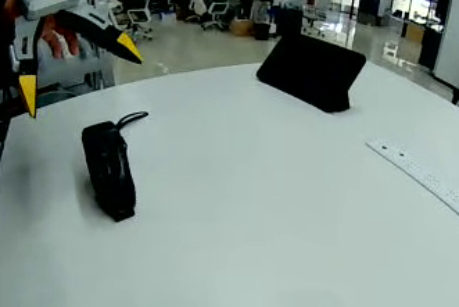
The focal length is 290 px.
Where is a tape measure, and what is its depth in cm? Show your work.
Position in the image: (107, 168)
Opposite edges: (103, 211), (115, 122)
Size in pixels = √((115 − 103)² + (211 − 122)²) = 90 px
Physical size ≈ 9.8 cm
Distance from the camera = focal length × physical size / size in pixels = 290 × 9.8 / 90 = 31.6 cm
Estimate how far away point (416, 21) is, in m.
4.374
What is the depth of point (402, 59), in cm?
408.1
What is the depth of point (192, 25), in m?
4.871
